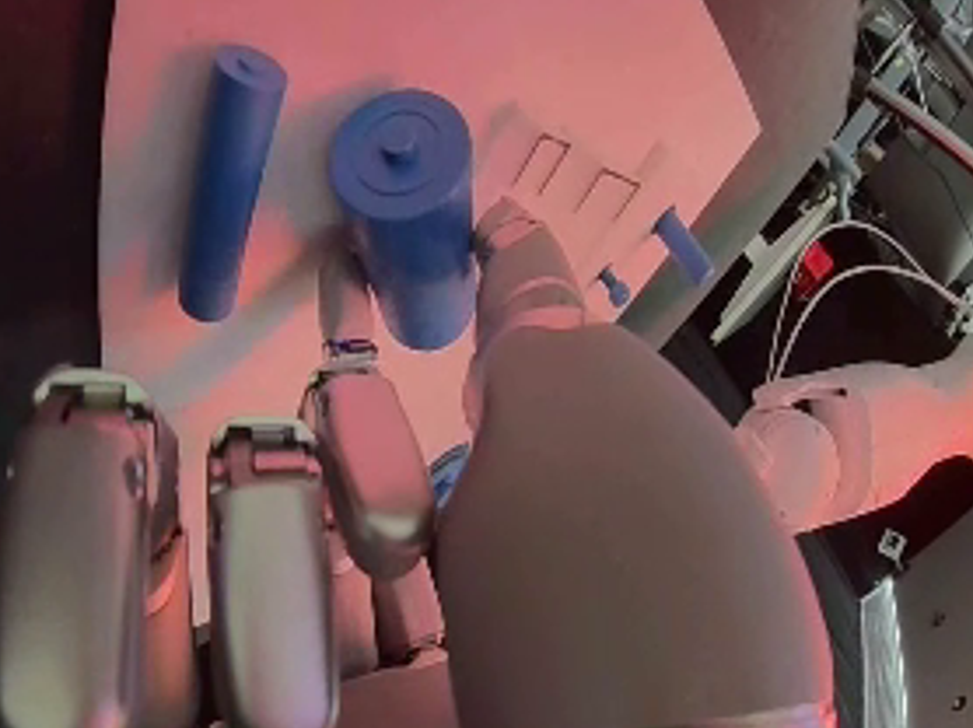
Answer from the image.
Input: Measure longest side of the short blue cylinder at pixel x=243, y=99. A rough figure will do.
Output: It's about 5cm long.
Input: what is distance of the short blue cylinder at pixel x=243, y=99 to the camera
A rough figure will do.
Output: The camera is 7cm from the short blue cylinder at pixel x=243, y=99.
